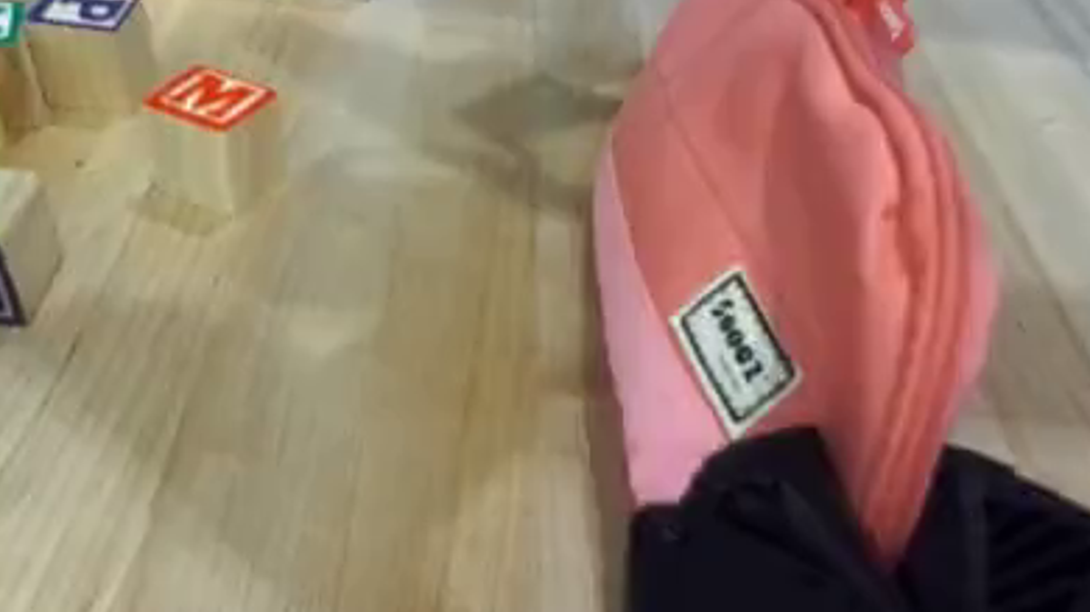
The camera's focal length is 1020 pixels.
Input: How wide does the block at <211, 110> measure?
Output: About 37mm
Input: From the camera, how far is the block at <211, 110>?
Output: About 305mm
